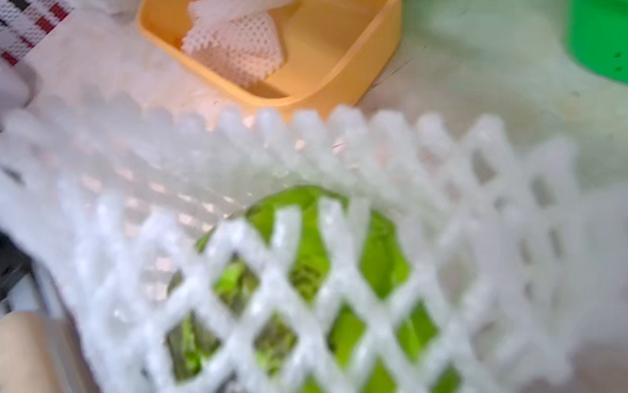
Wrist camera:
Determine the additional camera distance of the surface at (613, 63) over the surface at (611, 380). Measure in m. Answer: 0.033 m
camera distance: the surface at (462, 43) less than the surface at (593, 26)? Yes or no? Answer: no
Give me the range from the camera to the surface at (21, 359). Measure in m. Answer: 0.227 m
